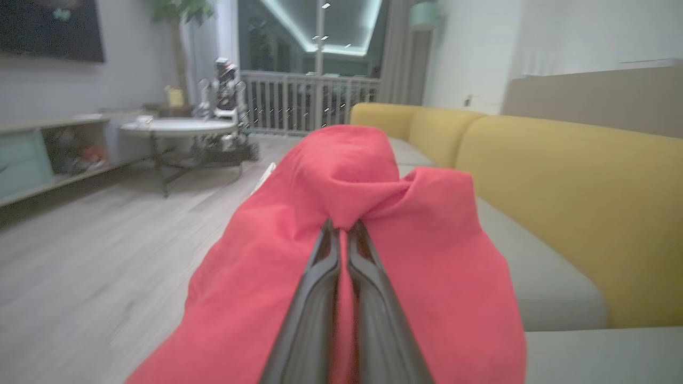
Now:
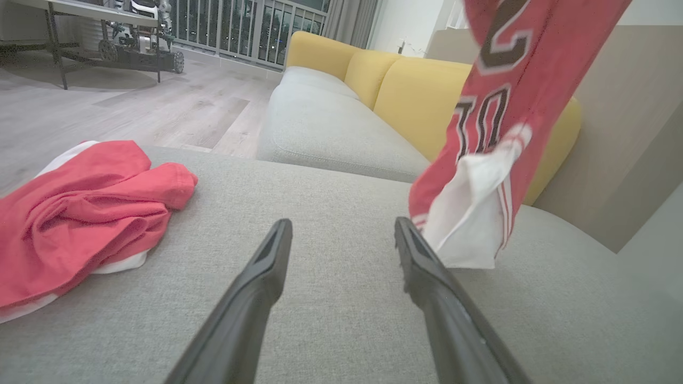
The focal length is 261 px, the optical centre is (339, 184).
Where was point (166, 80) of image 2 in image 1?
[247, 171]
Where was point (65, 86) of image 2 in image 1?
[166, 195]
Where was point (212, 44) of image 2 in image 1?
[281, 126]
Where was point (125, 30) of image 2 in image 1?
[210, 132]
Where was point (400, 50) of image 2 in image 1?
[467, 103]
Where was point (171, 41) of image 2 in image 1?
[248, 134]
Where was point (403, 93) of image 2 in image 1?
[499, 162]
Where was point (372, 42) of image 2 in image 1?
[431, 97]
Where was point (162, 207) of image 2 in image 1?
out of view
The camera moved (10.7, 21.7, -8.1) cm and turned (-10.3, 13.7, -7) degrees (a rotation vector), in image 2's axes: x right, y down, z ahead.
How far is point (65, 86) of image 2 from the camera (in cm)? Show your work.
In image 1: (166, 195)
Lens distortion: too large to triangulate
Depth ≈ 147.3 cm
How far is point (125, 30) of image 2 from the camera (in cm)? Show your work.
In image 1: (210, 132)
Lens distortion: too large to triangulate
Depth ≈ 221.9 cm
